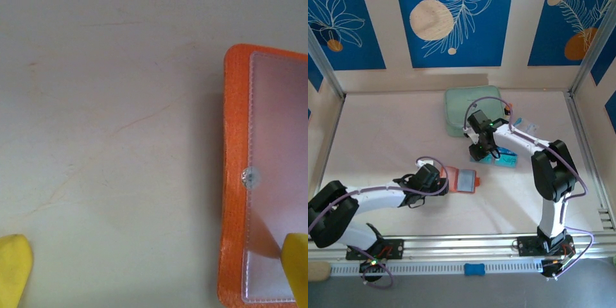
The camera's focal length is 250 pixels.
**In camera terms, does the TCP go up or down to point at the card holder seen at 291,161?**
up

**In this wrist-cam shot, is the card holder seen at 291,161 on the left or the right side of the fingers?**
right

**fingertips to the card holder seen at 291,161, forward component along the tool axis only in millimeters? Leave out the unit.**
17

